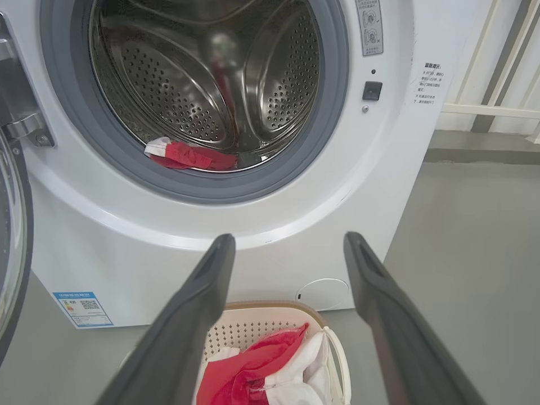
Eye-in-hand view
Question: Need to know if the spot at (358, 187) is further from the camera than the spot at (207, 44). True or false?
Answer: false

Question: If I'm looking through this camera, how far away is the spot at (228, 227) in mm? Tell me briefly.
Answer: It's roughly 439 millimetres from the lens.

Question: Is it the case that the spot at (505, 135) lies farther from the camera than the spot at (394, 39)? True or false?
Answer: true

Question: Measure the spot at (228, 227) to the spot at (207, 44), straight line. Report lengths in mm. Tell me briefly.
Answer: Just about 411 millimetres.

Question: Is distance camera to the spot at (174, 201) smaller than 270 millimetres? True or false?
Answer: false

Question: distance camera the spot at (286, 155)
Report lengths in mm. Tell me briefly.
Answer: Depth: 389 millimetres.

